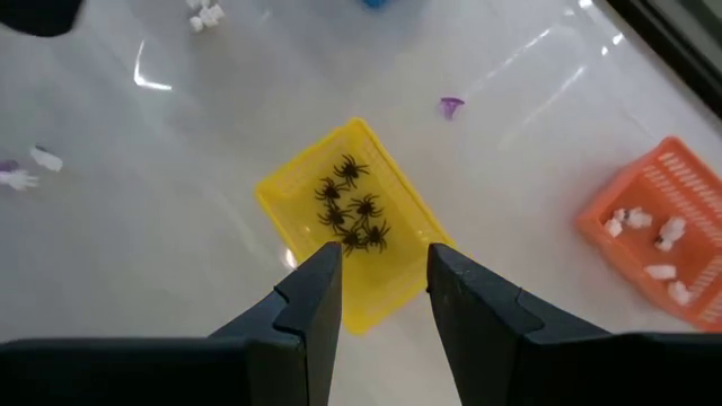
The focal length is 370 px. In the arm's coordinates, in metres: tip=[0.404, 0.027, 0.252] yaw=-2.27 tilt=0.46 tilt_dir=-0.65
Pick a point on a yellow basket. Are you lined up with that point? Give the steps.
Yellow basket: at (337, 226)
Going straight down, the gripper lands at: (376, 245)
Error right in the picture ≈ -0.037 m
Error up in the picture ≈ 0.018 m
Picture right, in the arm's axes = (cos(yaw), sin(yaw)) = (cos(-2.27), sin(-2.27)) = (-0.644, -0.765)
Picture up, in the arm's axes = (-sin(yaw), cos(yaw)) = (0.765, -0.644)
Move = error right × picture right + error up × picture up = -0.037 × (-0.644, -0.765) + 0.018 × (0.765, -0.644) = (0.038, 0.017) m
New position = tip + move = (0.404, 0.027) + (0.038, 0.017) = (0.442, 0.044) m
Length of the move = √(0.038² + 0.017²) = 0.042 m
Lined up (within 0.02 m)? 0.042 ≥ 0.02, so no
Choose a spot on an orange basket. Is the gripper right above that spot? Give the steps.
Orange basket: at (653, 230)
Going straight down, the gripper lands at: (376, 245)
Error right in the picture ≈ 0.284 m
Error up in the picture ≈ 0.014 m
Picture right, in the arm's axes = (cos(yaw), sin(yaw)) = (cos(-2.27), sin(-2.27)) = (-0.644, -0.765)
Picture up, in the arm's axes = (-sin(yaw), cos(yaw)) = (0.765, -0.644)
Move = error right × picture right + error up × picture up = 0.284 × (-0.644, -0.765) + 0.014 × (0.765, -0.644) = (-0.172, -0.226) m
New position = tip + move = (0.404, 0.027) + (-0.172, -0.226) = (0.232, -0.199) m
Length of the move = √((-0.172)² + (-0.226)²) = 0.284 m
Lined up (within 0.02 m)? 0.284 ≥ 0.02, so no
